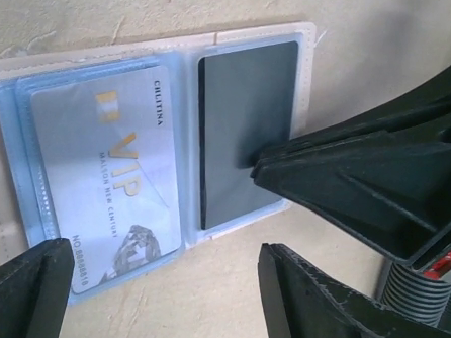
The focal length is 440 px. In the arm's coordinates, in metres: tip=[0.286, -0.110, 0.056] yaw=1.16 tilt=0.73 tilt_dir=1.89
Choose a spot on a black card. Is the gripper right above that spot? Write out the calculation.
Black card: pixel (248, 76)
Going straight down, the gripper lands at: (106, 200)
Offset right in the picture ≈ 0.068 m
Offset up in the picture ≈ 0.047 m
Picture right, in the arm's axes = (cos(yaw), sin(yaw)) = (cos(1.16), sin(1.16)) = (0.399, 0.917)
Picture up, in the arm's axes = (-sin(yaw), cos(yaw)) = (-0.917, 0.399)
Move = offset right * picture right + offset up * picture up = 0.068 * (0.399, 0.917) + 0.047 * (-0.917, 0.399) = (-0.016, 0.081) m
New position = tip + move = (0.286, -0.110) + (-0.016, 0.081) = (0.270, -0.029) m
Length of the move = sqrt((-0.016)^2 + 0.081^2) = 0.083 m
Lined up (within 0.02 m)? 0.083 >= 0.02, so no
